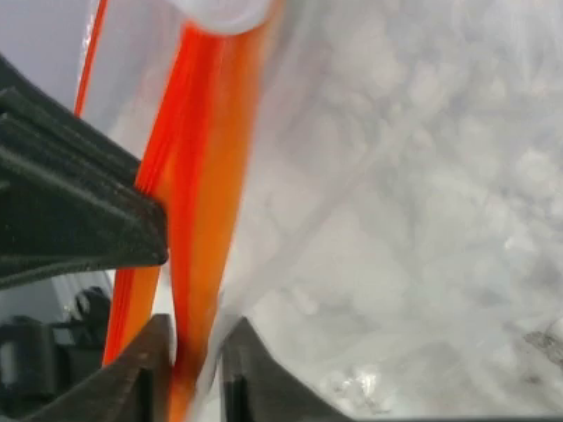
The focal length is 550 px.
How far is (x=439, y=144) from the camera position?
383 millimetres

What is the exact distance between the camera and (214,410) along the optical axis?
0.463 metres

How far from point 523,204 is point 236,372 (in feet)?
0.950

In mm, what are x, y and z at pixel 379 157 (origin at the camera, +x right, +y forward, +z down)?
(69, 410, -38)

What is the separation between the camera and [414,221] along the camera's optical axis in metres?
0.384

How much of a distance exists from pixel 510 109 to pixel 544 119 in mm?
21

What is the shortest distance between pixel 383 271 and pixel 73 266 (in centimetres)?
29.3

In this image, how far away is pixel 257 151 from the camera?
489mm

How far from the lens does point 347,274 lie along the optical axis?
0.408 metres

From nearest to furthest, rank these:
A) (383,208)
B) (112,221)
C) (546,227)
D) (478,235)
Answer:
(112,221), (546,227), (478,235), (383,208)

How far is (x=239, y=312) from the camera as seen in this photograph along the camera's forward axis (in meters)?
0.468

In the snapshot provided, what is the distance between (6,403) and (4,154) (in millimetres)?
411

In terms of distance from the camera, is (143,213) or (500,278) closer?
(143,213)

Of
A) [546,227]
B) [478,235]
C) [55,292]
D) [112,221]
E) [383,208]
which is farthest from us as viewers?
[55,292]

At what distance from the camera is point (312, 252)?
1.416 ft

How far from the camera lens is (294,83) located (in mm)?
476

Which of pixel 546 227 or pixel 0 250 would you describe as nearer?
pixel 0 250

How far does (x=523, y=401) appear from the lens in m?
0.319

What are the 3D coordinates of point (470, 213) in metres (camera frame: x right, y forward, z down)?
(0.118, 0.361, 0.002)

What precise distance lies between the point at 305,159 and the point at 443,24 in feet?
0.448

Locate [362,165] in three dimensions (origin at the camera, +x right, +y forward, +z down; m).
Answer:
(0.059, 0.418, -0.033)

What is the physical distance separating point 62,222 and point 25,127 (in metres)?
0.022

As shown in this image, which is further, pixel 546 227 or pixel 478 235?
pixel 478 235
